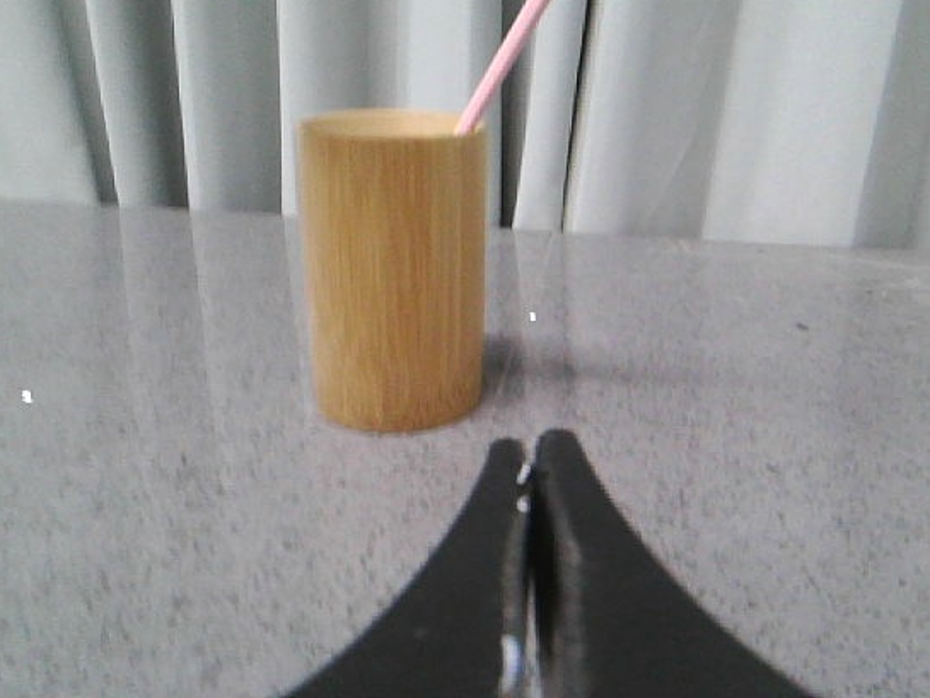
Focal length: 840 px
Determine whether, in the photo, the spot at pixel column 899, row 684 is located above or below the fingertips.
below
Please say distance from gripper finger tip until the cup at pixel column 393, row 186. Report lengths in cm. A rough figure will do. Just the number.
23
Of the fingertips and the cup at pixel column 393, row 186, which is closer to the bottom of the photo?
the fingertips
